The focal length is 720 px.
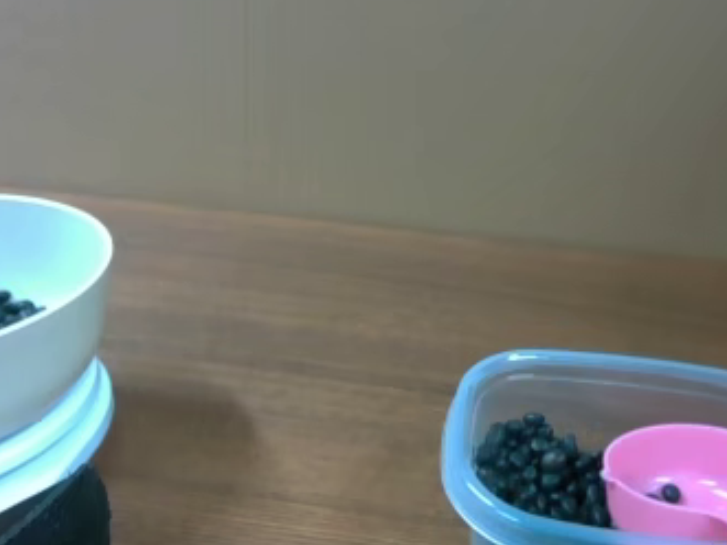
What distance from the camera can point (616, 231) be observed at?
60.7 centimetres

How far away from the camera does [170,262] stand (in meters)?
0.57

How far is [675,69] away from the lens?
0.54 m

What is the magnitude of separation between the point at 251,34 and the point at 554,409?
1.349 ft

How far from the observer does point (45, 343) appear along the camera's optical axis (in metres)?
0.31

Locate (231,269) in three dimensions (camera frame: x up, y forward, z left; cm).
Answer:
(0.3, 56.0, 9.7)

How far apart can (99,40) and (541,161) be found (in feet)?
1.27

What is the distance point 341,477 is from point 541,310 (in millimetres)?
220

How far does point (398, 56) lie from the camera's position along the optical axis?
0.58m

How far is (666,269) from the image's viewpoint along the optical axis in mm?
581

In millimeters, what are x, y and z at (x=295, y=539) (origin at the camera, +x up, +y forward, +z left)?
(-120, 331, 29)

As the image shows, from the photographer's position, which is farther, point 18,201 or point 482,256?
point 482,256

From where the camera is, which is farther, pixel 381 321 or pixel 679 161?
pixel 679 161

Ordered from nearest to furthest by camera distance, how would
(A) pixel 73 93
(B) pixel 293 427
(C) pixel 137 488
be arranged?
(C) pixel 137 488
(B) pixel 293 427
(A) pixel 73 93

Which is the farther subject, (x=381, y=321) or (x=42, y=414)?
(x=381, y=321)

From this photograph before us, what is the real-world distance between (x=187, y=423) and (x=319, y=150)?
0.982 ft

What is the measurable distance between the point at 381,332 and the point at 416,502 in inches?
6.00

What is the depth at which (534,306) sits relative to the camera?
1.713ft

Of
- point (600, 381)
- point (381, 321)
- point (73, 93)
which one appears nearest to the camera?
point (600, 381)

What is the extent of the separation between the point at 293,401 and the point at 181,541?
0.355ft

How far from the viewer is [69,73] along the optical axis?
0.64 meters

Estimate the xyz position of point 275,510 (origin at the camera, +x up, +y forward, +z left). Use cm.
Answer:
(-11.2, 34.6, 4.0)

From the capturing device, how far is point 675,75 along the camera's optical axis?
539mm
